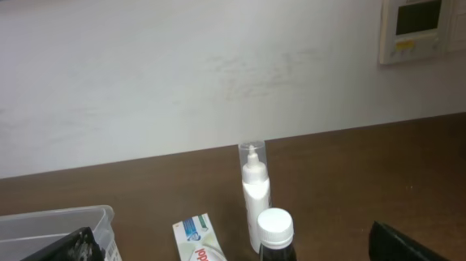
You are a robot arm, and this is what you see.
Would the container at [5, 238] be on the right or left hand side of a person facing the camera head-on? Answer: right
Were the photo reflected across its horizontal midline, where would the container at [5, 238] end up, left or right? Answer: left
